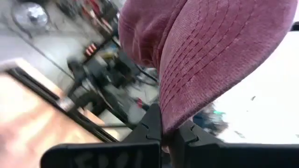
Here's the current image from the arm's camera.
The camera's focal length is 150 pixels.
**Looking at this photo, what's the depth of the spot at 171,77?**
92 millimetres

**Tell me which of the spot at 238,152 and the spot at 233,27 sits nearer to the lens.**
The spot at 238,152

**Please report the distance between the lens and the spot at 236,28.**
73 millimetres

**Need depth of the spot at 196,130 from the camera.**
68 millimetres

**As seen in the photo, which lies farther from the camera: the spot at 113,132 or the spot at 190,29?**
The spot at 113,132

